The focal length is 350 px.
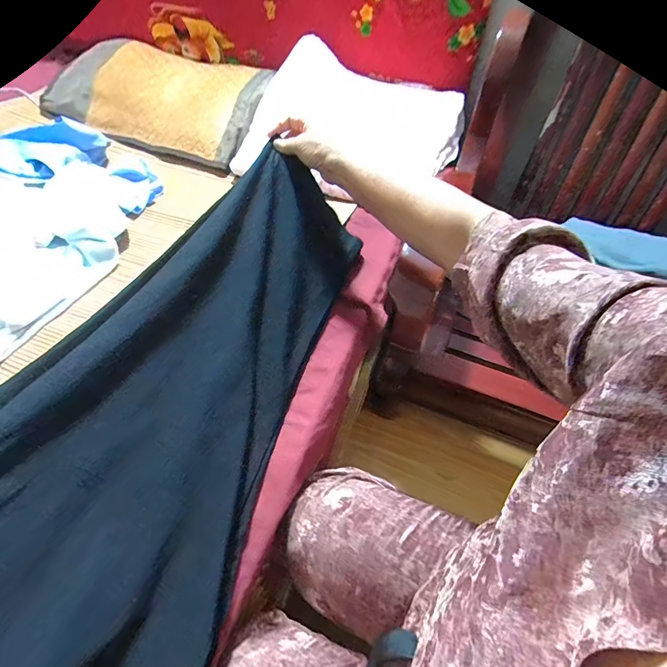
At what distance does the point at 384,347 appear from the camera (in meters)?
0.654

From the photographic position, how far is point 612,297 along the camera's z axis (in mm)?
230

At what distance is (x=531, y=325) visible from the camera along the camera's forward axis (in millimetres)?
279

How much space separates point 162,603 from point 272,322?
12.54 inches

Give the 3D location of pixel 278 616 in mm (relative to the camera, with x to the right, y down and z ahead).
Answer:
(-68, 353, 431)

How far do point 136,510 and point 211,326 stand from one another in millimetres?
201

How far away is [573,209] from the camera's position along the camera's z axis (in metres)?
0.974

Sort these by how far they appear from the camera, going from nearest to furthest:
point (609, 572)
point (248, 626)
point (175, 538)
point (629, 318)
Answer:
point (609, 572) → point (629, 318) → point (175, 538) → point (248, 626)

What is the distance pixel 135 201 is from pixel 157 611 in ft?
2.330

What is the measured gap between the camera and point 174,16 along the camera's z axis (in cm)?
95.2

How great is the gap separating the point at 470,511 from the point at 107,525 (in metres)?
0.757

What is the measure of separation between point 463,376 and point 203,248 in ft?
1.628

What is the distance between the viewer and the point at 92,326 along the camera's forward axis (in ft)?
1.106

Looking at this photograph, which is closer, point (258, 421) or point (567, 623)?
point (567, 623)

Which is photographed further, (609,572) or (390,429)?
(390,429)

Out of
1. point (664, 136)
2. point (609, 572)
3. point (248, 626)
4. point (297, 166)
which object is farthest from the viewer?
point (664, 136)

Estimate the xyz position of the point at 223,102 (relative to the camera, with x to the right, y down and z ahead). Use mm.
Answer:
(-257, -540, 834)

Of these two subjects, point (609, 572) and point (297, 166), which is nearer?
point (609, 572)

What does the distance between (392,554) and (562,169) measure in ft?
2.873

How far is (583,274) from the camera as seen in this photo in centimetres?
25.8

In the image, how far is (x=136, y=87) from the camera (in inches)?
35.72

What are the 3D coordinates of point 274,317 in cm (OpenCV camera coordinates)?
(-8.2, -2.2, 49.3)

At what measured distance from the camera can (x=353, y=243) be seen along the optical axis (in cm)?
62.8
